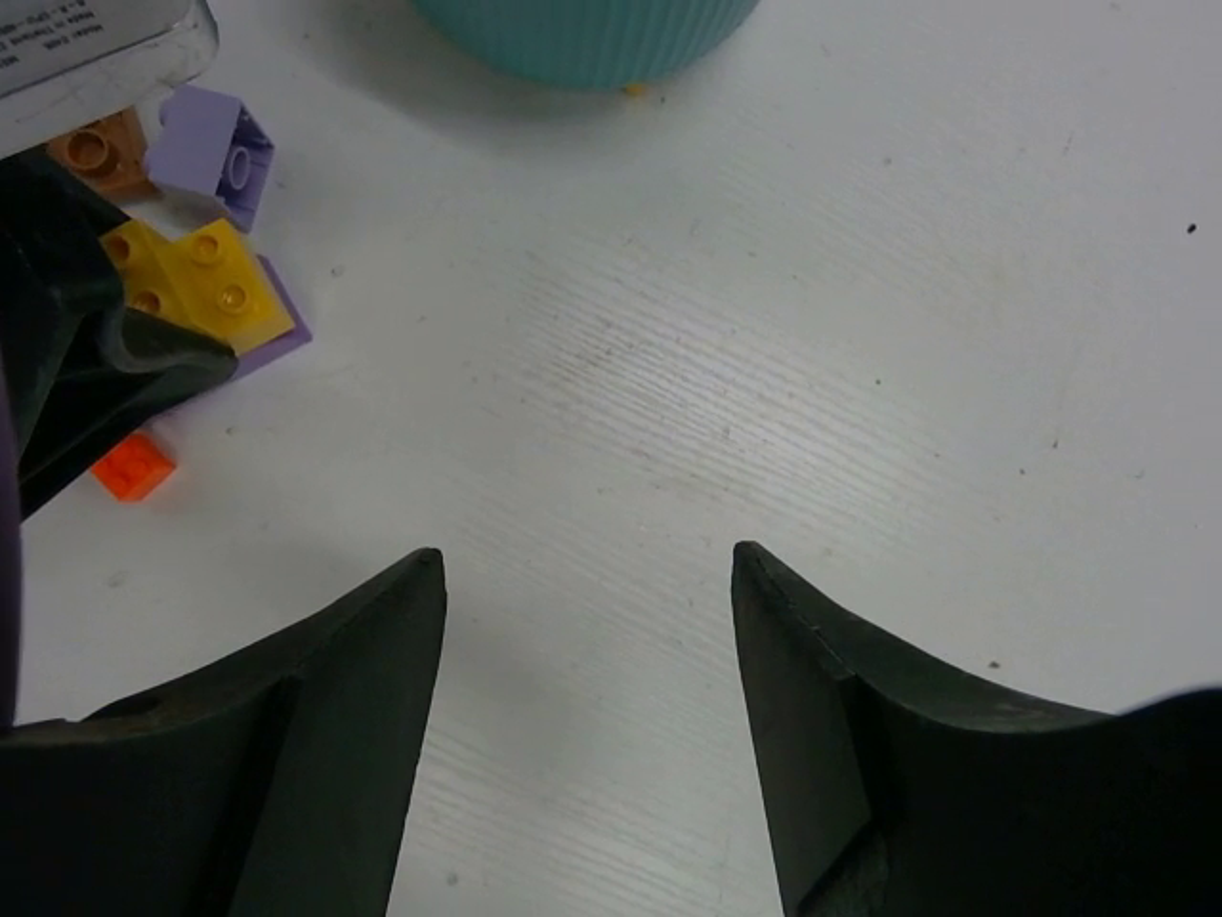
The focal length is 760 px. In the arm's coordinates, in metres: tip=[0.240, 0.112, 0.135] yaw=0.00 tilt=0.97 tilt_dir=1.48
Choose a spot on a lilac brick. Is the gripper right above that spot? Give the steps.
Lilac brick: pixel (210, 157)
Where the gripper would land: (561, 549)
Gap right in the image ~ -0.105 m
Gap up in the image ~ 0.118 m
Image right, in the arm's axes = (cos(yaw), sin(yaw)) = (cos(0.00), sin(0.00)) = (1.000, 0.000)
Image up, in the arm's axes = (-sin(yaw), cos(yaw)) = (0.000, 1.000)
Move = gap right * image right + gap up * image up = -0.105 * (1.000, 0.000) + 0.118 * (0.000, 1.000) = (-0.105, 0.118) m
Target = tip + move = (0.240, 0.112) + (-0.105, 0.118) = (0.135, 0.230) m
Length of the move = sqrt((-0.105)**2 + 0.118**2) = 0.158 m
Lined up (within 0.02 m)? 0.158 >= 0.02, so no
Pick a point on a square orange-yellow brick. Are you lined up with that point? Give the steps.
Square orange-yellow brick: pixel (134, 467)
Where the gripper would land: (561, 549)
Gap right in the image ~ -0.134 m
Gap up in the image ~ 0.028 m
Image right, in the arm's axes = (cos(yaw), sin(yaw)) = (cos(0.00), sin(0.00)) = (1.000, 0.000)
Image up, in the arm's axes = (-sin(yaw), cos(yaw)) = (0.000, 1.000)
Move = gap right * image right + gap up * image up = -0.134 * (1.000, 0.000) + 0.028 * (0.000, 1.000) = (-0.134, 0.028) m
Target = tip + move = (0.240, 0.112) + (-0.134, 0.028) = (0.106, 0.140) m
Length of the move = sqrt((-0.134)**2 + 0.028**2) = 0.137 m
Lined up (within 0.02 m)? 0.137 >= 0.02, so no
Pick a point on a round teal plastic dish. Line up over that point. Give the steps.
Round teal plastic dish: pixel (562, 42)
Where the gripper would land: (561, 549)
Gap right in the image ~ -0.001 m
Gap up in the image ~ 0.147 m
Image right, in the arm's axes = (cos(yaw), sin(yaw)) = (cos(0.00), sin(0.00)) = (1.000, 0.000)
Image up, in the arm's axes = (-sin(yaw), cos(yaw)) = (0.000, 1.000)
Move = gap right * image right + gap up * image up = -0.001 * (1.000, 0.000) + 0.147 * (0.000, 1.000) = (-0.001, 0.147) m
Target = tip + move = (0.240, 0.112) + (-0.001, 0.147) = (0.239, 0.259) m
Length of the move = sqrt((-0.001)**2 + 0.147**2) = 0.147 m
Lined up already (within 0.02 m)? 0.147 >= 0.02, so no
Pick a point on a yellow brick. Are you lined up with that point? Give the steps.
Yellow brick: pixel (201, 281)
Where the gripper would land: (561, 549)
Gap right in the image ~ -0.103 m
Gap up in the image ~ 0.077 m
Image right, in the arm's axes = (cos(yaw), sin(yaw)) = (cos(0.00), sin(0.00)) = (1.000, 0.000)
Image up, in the arm's axes = (-sin(yaw), cos(yaw)) = (0.000, 1.000)
Move = gap right * image right + gap up * image up = -0.103 * (1.000, 0.000) + 0.077 * (0.000, 1.000) = (-0.103, 0.077) m
Target = tip + move = (0.240, 0.112) + (-0.103, 0.077) = (0.137, 0.189) m
Length of the move = sqrt((-0.103)**2 + 0.077**2) = 0.129 m
Lined up (within 0.02 m)? 0.129 >= 0.02, so no
